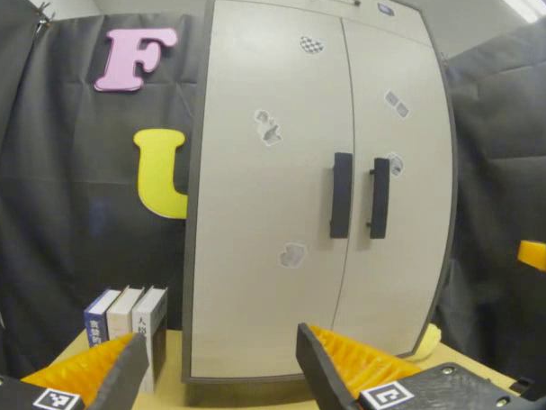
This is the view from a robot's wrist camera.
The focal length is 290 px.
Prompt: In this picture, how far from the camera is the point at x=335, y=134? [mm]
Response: Approximately 465 millimeters.

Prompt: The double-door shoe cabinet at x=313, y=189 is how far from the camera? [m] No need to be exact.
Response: It's 0.46 meters away.

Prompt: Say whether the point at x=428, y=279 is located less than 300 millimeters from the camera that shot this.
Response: No

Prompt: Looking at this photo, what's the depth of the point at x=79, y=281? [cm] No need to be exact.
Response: I'd say 77 centimeters.

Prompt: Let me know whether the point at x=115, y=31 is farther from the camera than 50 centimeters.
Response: Yes

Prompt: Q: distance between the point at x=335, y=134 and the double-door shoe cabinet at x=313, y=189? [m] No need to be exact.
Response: It comes to 0.11 meters.

